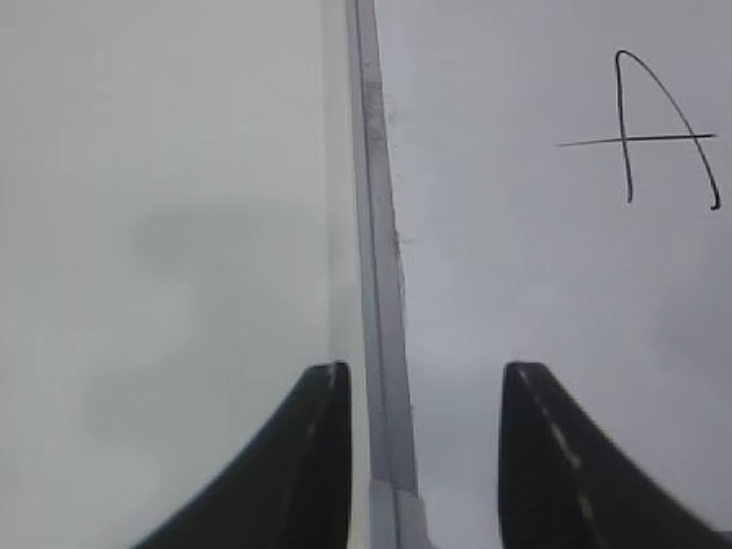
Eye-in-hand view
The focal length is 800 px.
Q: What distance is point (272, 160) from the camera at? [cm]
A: 42.5
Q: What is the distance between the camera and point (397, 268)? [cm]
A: 37.7
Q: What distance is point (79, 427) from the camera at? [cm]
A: 35.2
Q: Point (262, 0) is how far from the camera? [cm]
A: 49.9
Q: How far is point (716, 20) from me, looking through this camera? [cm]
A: 45.2
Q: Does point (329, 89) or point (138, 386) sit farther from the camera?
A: point (329, 89)
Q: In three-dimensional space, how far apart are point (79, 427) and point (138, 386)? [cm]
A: 2.7
